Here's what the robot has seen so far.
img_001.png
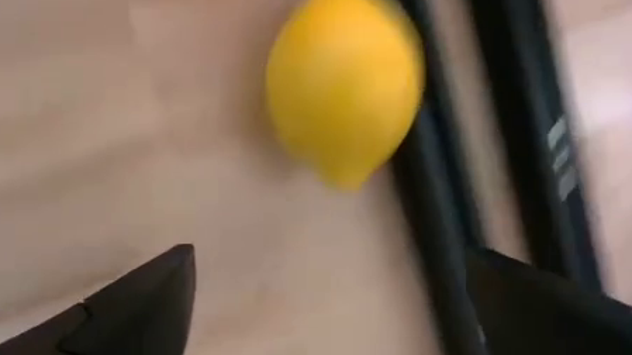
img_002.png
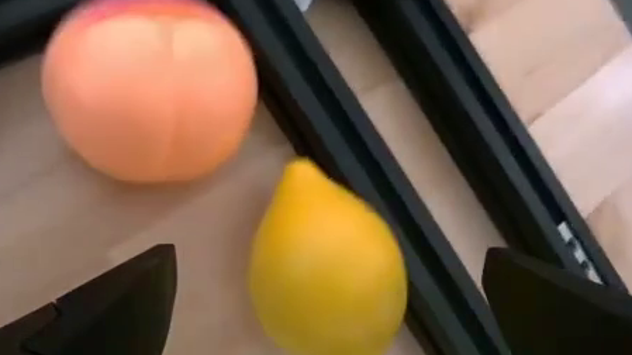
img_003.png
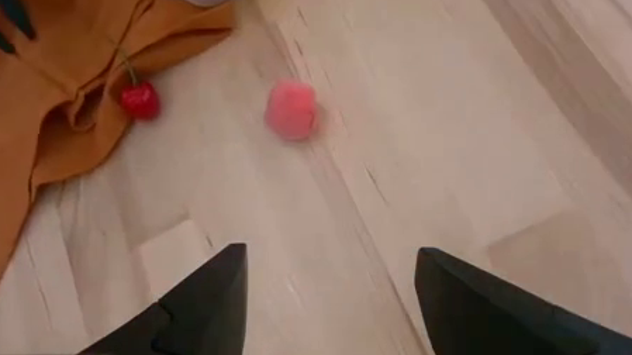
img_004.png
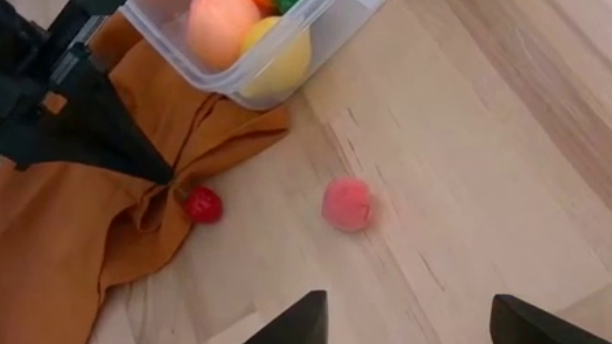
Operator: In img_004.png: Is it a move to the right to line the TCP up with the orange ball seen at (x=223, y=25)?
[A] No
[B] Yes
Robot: A
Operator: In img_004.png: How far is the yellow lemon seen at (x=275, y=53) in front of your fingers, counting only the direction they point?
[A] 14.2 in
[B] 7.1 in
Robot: B
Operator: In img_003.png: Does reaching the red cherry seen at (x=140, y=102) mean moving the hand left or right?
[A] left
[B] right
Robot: A
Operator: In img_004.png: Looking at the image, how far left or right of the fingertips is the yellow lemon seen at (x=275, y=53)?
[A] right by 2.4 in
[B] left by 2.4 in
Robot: B
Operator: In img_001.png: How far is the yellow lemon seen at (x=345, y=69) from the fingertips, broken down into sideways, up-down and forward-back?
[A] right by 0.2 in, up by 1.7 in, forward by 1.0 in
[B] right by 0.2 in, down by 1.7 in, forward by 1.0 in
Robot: A
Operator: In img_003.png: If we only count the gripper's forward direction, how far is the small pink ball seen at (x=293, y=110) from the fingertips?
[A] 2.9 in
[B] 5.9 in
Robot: B
